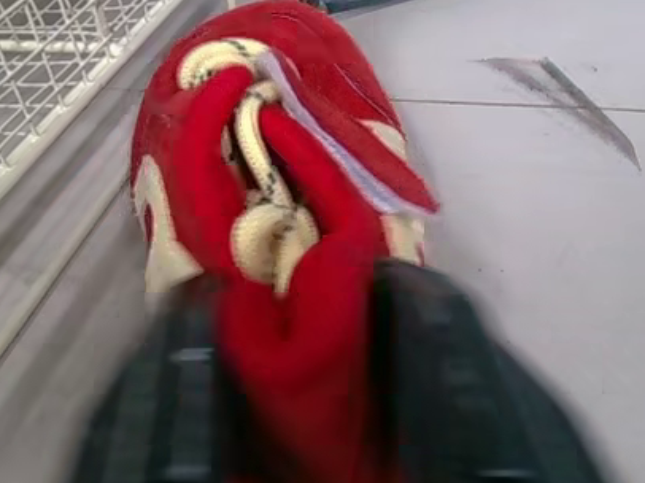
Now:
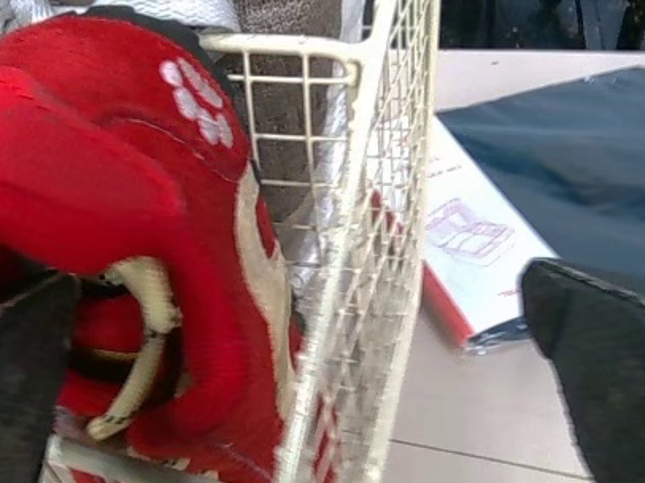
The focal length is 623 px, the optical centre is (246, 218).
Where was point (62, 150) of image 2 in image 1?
moved
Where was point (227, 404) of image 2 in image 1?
moved
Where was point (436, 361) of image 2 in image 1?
hidden
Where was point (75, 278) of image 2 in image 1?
on the gripper
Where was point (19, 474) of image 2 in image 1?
on the gripper
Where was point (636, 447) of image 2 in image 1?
on the gripper
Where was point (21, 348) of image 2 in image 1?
on the gripper
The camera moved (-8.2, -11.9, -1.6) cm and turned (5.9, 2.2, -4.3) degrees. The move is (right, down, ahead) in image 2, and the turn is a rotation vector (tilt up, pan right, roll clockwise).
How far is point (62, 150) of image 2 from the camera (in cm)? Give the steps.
Same point in image 1: it moved, so can't triangulate
Depth by eye ~ 7.9 cm
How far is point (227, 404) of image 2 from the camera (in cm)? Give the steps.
Same point in image 1: it moved, so can't triangulate
Depth by eye ~ 9.2 cm
